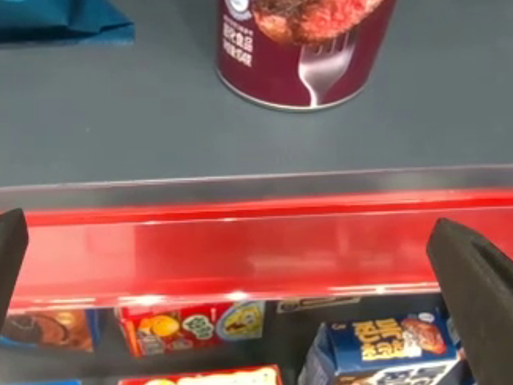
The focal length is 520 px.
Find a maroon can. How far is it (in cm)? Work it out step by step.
Pixel: (303, 21)
Edges: (220, 41), (381, 41)
Span in pixels = 381 − 220 = 161 px
Actual span ≈ 6.1 cm
Distance = focal length × actual span ÷ span in pixels = 520 × 6.1 ÷ 161 = 19.7 cm
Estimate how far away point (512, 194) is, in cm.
19.0
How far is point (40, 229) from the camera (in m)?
0.19
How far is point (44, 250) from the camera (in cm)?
19.6
